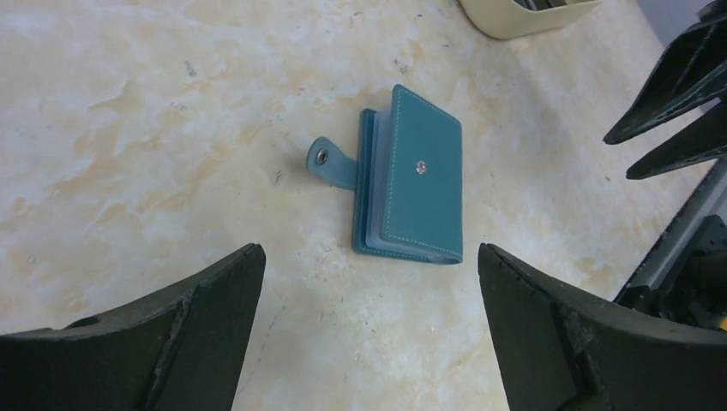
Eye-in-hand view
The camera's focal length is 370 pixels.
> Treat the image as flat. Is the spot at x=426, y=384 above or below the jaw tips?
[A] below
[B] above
A
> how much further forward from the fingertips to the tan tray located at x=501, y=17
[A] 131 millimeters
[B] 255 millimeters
B
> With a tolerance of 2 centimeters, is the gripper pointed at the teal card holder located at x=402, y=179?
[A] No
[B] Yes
A
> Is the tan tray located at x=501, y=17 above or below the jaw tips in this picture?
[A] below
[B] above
B
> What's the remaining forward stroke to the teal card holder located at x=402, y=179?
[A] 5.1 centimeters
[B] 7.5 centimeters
B
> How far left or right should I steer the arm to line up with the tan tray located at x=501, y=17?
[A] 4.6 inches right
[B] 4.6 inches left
A
